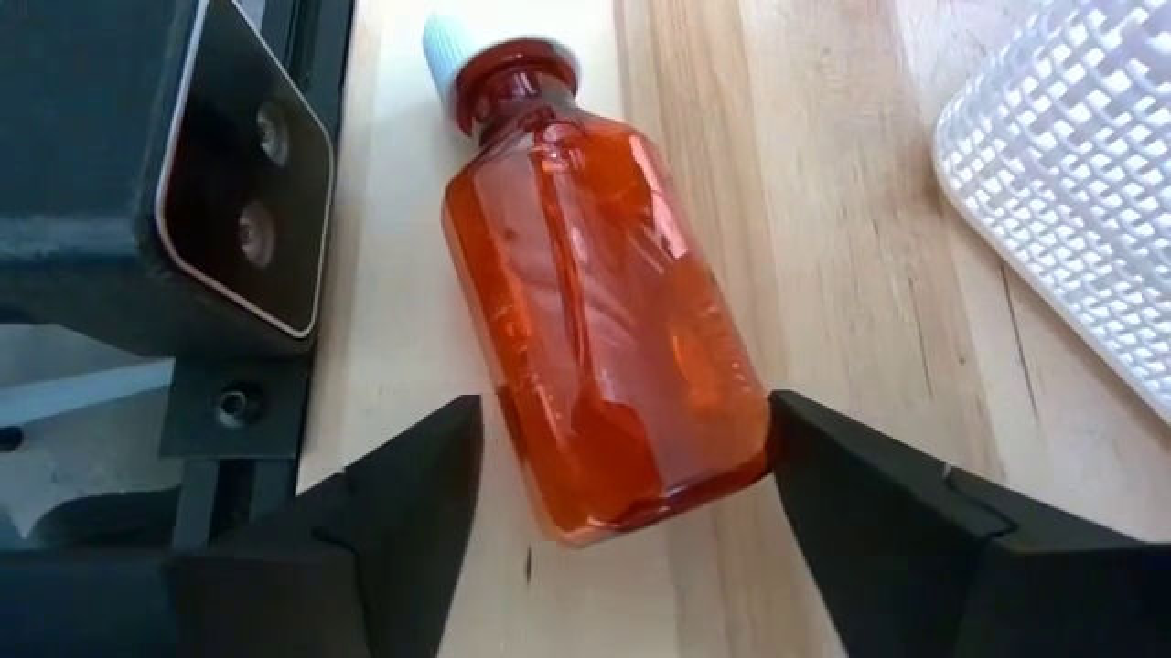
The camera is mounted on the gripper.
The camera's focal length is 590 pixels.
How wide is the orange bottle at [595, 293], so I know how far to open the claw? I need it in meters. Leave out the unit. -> 0.041
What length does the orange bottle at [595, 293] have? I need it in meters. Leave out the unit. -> 0.090
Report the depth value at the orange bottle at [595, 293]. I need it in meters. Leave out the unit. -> 0.095
